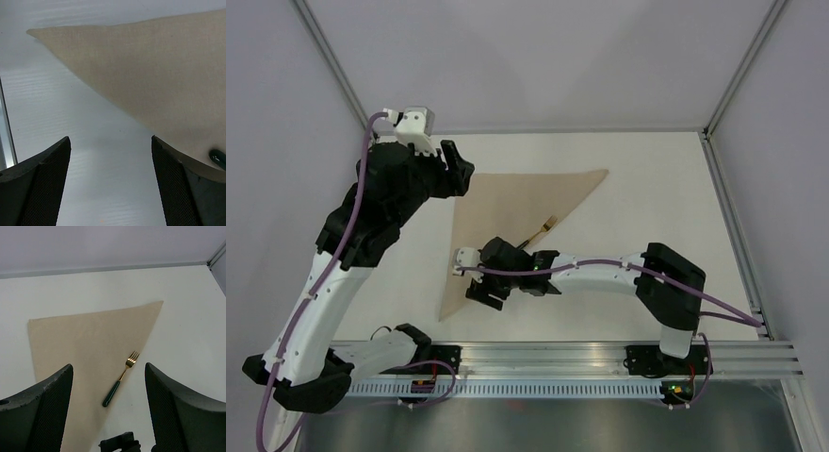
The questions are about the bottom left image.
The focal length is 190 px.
Out of the napkin @ 88,339 and point 26,402, closest to the camera is point 26,402.
Compared with the fork @ 119,381, point 122,267 is farther from the lens by 19.7 cm.
Going straight from the fork @ 119,381 to point 43,417 covers 48.1 cm.
Point 43,417 has a depth from the camera of 8.1 cm.
Point 66,238 has a depth from the camera of 57.0 cm.
